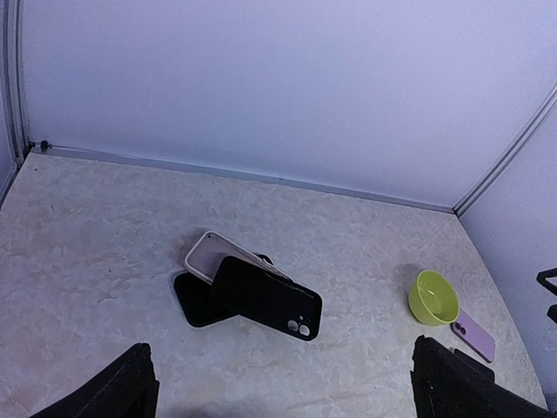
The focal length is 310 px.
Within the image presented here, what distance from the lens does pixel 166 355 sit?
0.32m

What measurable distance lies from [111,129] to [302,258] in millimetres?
403

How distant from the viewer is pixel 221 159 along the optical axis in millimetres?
585

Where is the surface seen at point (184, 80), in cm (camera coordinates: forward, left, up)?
(44.6, 15.1, 20.5)

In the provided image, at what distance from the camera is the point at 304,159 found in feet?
2.06

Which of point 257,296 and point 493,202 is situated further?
point 493,202

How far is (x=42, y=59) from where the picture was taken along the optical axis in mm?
340

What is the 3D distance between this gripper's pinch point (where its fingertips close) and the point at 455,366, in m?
0.06

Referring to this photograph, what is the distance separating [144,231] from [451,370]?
0.43m

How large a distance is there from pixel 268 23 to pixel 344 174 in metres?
0.38

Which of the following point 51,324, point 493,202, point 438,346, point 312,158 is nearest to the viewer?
point 438,346

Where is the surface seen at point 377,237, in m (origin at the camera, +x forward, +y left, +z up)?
(0.623, -0.205, -0.059)

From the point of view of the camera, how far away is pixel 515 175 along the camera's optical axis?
74.0cm

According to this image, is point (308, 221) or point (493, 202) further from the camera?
point (493, 202)

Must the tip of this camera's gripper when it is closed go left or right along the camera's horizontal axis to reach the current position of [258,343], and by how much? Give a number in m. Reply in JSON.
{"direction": "left", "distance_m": 0.028}

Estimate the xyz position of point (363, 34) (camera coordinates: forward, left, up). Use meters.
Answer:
(0.441, -0.139, 0.290)

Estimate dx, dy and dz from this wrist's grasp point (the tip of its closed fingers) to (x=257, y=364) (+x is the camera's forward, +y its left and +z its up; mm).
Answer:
(259, 30, -145)

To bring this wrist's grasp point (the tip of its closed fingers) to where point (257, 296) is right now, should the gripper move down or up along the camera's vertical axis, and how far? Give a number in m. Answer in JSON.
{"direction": "down", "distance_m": 0.062}

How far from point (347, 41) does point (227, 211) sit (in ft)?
1.15

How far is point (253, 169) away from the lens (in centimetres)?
62.0

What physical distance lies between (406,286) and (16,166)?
0.76m

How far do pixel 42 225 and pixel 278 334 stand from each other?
0.37 meters

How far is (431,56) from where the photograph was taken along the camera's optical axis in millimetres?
488

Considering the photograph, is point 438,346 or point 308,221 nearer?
point 438,346

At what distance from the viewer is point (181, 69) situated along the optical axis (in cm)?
43.0

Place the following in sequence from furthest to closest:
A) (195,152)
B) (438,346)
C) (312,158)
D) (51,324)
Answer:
(312,158) > (195,152) > (51,324) > (438,346)

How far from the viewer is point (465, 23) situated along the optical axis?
1.429 feet
